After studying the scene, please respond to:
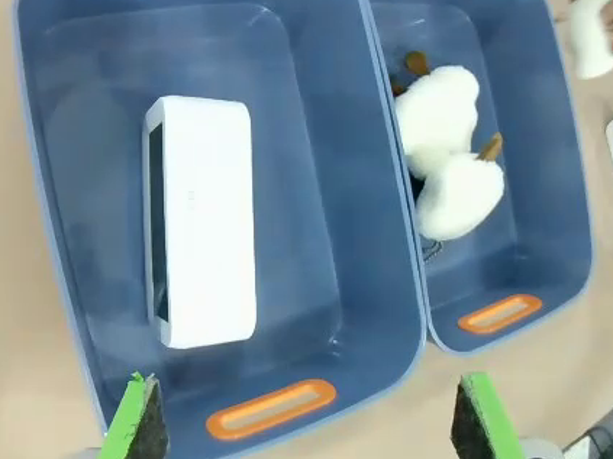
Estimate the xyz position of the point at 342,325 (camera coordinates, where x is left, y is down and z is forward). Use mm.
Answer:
(-26, 69, 373)

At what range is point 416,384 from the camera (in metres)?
0.391

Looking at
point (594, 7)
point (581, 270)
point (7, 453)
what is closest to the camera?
point (7, 453)

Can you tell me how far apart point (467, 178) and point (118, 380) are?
277mm

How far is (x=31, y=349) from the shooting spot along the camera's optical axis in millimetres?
286

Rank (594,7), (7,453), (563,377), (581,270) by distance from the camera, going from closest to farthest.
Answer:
(7,453)
(594,7)
(581,270)
(563,377)

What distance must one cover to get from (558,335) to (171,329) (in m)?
0.362

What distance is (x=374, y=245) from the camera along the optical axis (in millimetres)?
340

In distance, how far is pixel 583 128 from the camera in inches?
18.98

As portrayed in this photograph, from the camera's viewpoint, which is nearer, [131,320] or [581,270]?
[131,320]

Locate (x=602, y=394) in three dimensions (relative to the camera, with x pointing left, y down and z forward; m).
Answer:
(-0.323, 0.176, 0.489)

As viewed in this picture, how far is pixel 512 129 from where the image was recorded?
1.488ft

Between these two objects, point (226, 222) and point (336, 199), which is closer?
point (226, 222)

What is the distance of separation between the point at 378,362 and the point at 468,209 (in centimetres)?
13.0

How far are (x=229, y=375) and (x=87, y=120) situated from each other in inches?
7.44

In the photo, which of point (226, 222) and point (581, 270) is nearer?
point (226, 222)

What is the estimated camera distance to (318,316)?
0.366 m

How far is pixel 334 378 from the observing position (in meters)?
0.339

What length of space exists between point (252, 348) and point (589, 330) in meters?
0.347

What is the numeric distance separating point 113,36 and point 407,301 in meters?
0.250

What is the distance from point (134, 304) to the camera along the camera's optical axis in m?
0.311

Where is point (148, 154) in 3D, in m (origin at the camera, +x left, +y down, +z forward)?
(0.092, -0.044, 0.296)

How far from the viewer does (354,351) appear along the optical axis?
14.20 inches
